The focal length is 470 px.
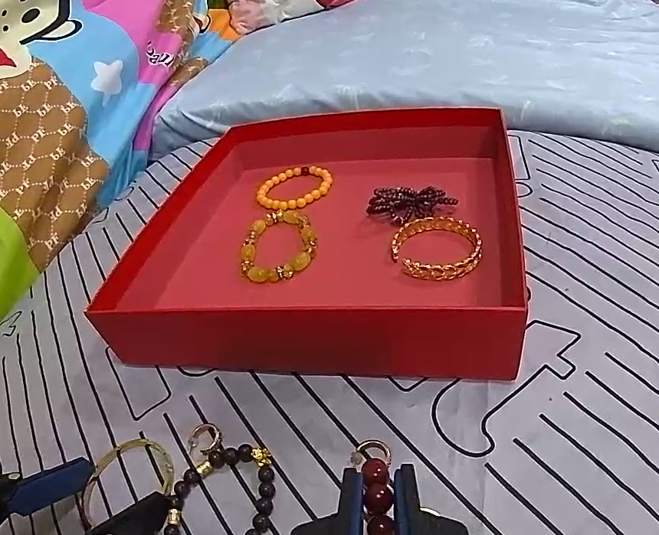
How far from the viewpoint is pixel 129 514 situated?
17.9 centimetres

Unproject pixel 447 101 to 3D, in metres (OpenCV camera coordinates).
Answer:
(0.113, -0.172, 0.450)

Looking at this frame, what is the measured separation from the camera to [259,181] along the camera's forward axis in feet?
1.42

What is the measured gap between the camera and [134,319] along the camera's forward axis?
0.813 feet

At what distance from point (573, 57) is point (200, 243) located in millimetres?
501

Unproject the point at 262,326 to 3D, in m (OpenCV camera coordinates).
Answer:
(-0.033, 0.028, 0.229)

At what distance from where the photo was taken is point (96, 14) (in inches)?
21.10

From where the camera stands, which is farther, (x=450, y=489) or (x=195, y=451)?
(x=195, y=451)

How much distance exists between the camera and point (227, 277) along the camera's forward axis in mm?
330

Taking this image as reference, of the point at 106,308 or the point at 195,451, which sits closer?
the point at 195,451

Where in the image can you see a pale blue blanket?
(607,59)

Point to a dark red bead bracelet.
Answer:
(378, 519)

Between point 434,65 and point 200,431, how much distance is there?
1.565 ft

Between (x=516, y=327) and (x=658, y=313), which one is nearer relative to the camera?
(x=516, y=327)

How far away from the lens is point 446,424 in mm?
210

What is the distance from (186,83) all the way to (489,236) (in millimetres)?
547

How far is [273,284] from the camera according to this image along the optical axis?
0.31m

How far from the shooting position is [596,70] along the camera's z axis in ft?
1.55

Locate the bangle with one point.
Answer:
(132, 457)

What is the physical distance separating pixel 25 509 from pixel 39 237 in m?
0.33
